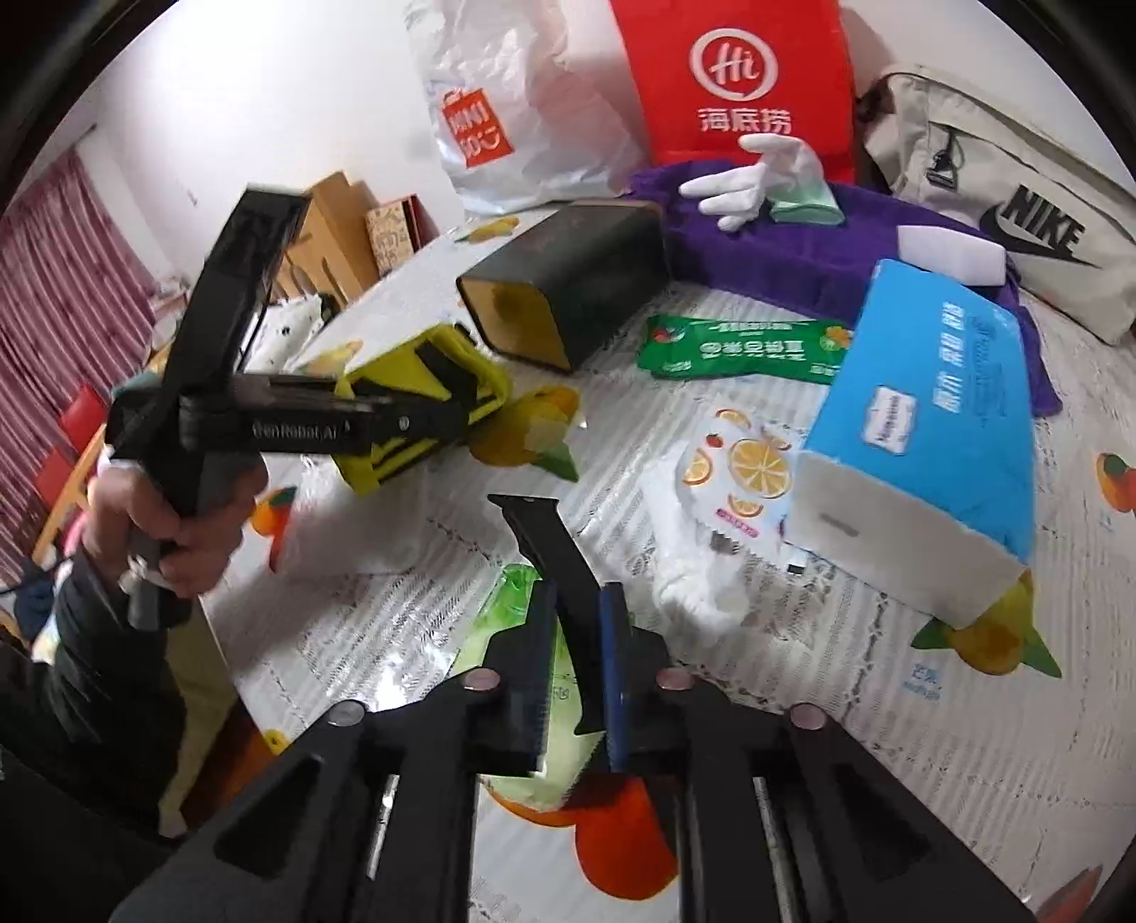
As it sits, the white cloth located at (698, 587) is 22 millimeters tall.
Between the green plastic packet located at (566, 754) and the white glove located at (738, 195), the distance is 395 millimeters.
